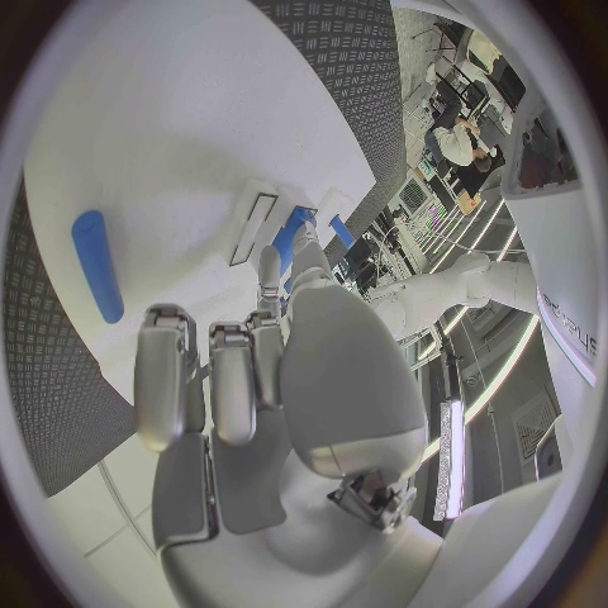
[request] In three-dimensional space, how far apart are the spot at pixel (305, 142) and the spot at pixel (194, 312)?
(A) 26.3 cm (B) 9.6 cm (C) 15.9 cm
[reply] (C)
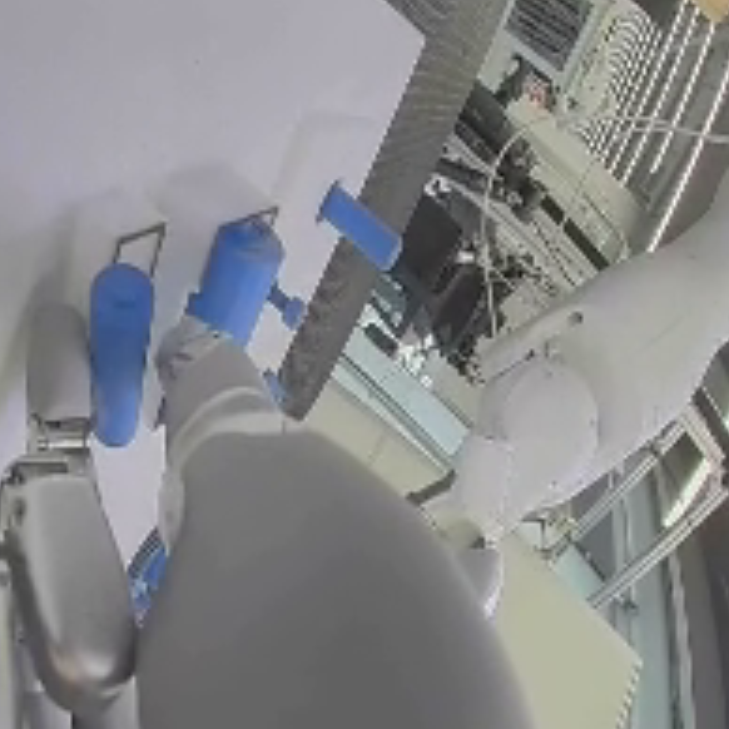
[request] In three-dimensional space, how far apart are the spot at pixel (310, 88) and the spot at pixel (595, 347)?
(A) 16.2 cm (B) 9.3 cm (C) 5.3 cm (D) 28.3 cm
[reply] (D)
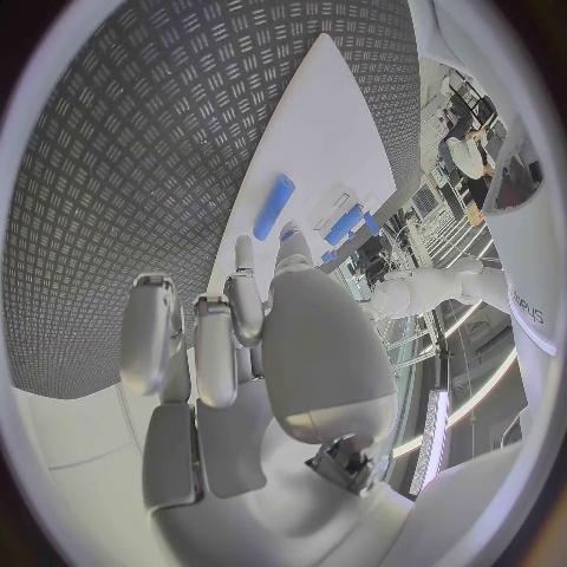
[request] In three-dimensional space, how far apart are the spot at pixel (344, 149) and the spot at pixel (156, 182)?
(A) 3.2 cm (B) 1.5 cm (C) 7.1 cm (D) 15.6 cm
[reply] (D)
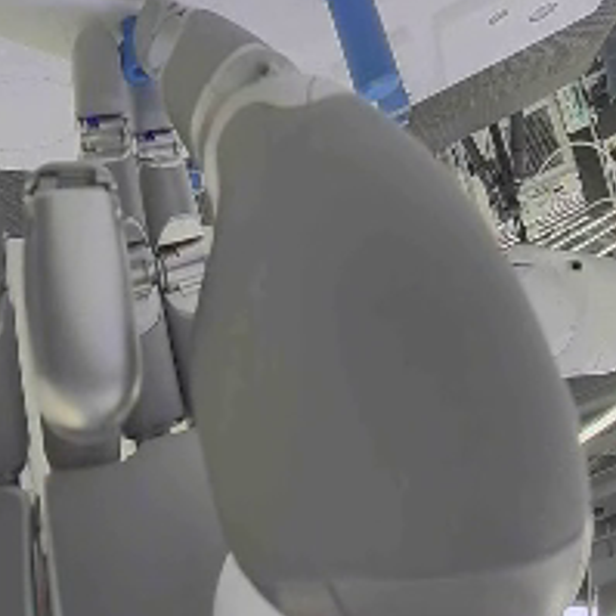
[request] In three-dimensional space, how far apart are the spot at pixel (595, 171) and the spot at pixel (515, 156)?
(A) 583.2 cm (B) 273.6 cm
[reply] (B)
